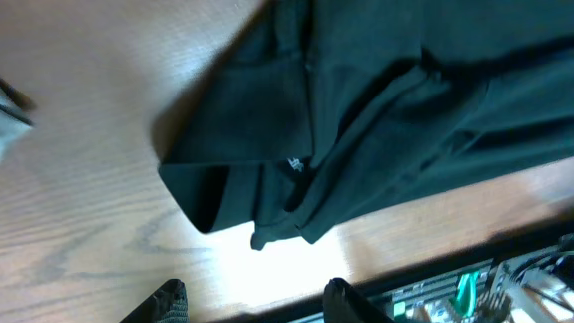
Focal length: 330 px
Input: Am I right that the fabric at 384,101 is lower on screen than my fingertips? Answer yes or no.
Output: no
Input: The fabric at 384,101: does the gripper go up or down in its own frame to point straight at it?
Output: up
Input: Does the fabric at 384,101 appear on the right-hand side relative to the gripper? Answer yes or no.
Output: yes
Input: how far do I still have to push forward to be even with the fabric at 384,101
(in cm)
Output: approximately 15.7 cm
